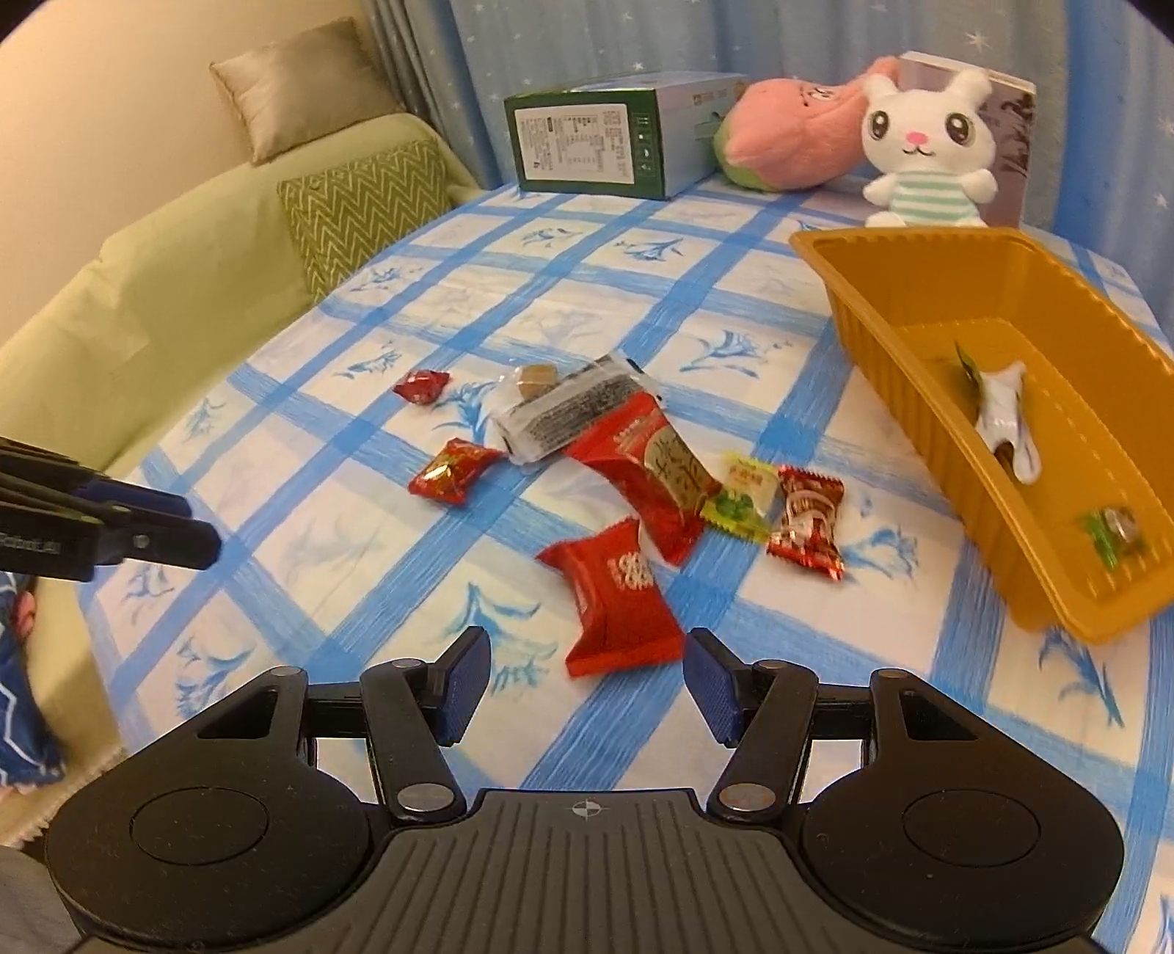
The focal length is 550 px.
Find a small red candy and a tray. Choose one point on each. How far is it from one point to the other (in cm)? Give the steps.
Small red candy: at (629, 627), depth ≈ 20.1 cm
Tray: at (907, 293), depth ≈ 29.5 cm
Gap in the image plane ≈ 26.8 cm
Depth gap = 29.5 - 20.1 = 9.4 cm
Distance = sqrt(gap in the image plane^2 + depth gap^2) = sqrt(26.8^2 + 9.4^2) = 28.4 cm
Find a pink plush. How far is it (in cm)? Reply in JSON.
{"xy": [792, 133], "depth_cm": 41.9}
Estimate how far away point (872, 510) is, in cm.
23.1
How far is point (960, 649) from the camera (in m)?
0.180
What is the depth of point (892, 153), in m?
0.331
